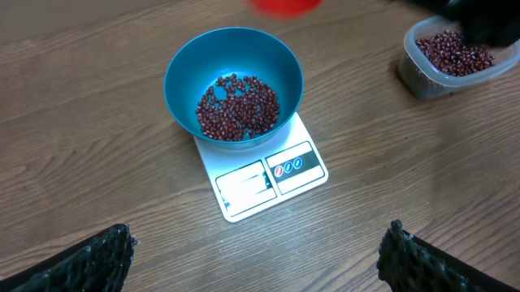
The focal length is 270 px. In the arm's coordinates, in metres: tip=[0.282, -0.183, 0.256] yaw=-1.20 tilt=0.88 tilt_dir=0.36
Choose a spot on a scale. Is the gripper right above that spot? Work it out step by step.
Scale: pixel (236, 191)
Spot straight below the gripper: (254, 258)
Gap right in the picture ≈ -0.026 m
Gap up in the picture ≈ 0.081 m
Picture right, in the arm's axes = (cos(yaw), sin(yaw)) = (cos(-1.20), sin(-1.20)) = (0.362, -0.932)
Picture up, in the arm's axes = (-sin(yaw), cos(yaw)) = (0.932, 0.362)
Move = gap right · picture right + gap up · picture up = -0.026 · (0.362, -0.932) + 0.081 · (0.932, 0.362) = (0.066, 0.054) m
Target = tip + move = (0.282, -0.183) + (0.066, 0.054) = (0.348, -0.129) m
Distance to move = √(0.066² + 0.054²) = 0.085 m
Lined up (within 0.02 m)? 0.085 ≥ 0.02, so no
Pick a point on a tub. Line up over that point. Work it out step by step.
Tub: pixel (418, 81)
Spot straight below the gripper: (254, 258)
Gap right in the picture ≈ 0.244 m
Gap up in the picture ≈ 0.249 m
Picture right, in the arm's axes = (cos(yaw), sin(yaw)) = (cos(-1.20), sin(-1.20)) = (0.362, -0.932)
Picture up, in the arm's axes = (-sin(yaw), cos(yaw)) = (0.932, 0.362)
Move = gap right · picture right + gap up · picture up = 0.244 · (0.362, -0.932) + 0.249 · (0.932, 0.362) = (0.320, -0.137) m
Target = tip + move = (0.282, -0.183) + (0.320, -0.137) = (0.602, -0.320) m
Distance to move = √(0.320² + (-0.137)²) = 0.348 m
Lined up before the move (within 0.02 m)? 0.348 ≥ 0.02, so no
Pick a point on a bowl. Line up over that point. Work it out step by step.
Bowl: pixel (183, 77)
Spot straight below the gripper: (254, 258)
Gap right in the picture ≈ -0.098 m
Gap up in the picture ≈ 0.214 m
Picture right, in the arm's axes = (cos(yaw), sin(yaw)) = (cos(-1.20), sin(-1.20)) = (0.362, -0.932)
Picture up, in the arm's axes = (-sin(yaw), cos(yaw)) = (0.932, 0.362)
Move = gap right · picture right + gap up · picture up = -0.098 · (0.362, -0.932) + 0.214 · (0.932, 0.362) = (0.164, 0.169) m
Target = tip + move = (0.282, -0.183) + (0.164, 0.169) = (0.446, -0.014) m
Distance to move = √(0.164² + 0.169²) = 0.235 m
Lined up before the move (within 0.02 m)? 0.235 ≥ 0.02, so no
